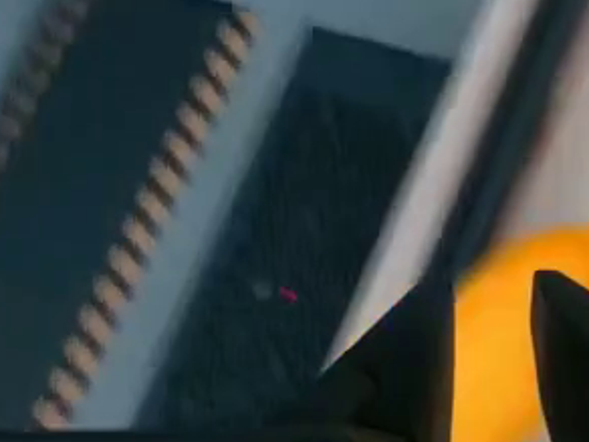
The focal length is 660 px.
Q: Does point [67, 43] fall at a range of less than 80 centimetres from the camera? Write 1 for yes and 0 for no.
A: 0
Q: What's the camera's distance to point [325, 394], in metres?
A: about 0.07 metres
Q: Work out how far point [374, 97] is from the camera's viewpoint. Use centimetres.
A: about 62 centimetres
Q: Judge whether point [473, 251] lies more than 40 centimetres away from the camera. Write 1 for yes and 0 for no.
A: 0
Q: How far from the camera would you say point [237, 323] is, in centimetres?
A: about 63 centimetres
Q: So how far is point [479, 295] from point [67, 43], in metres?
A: about 1.59 metres
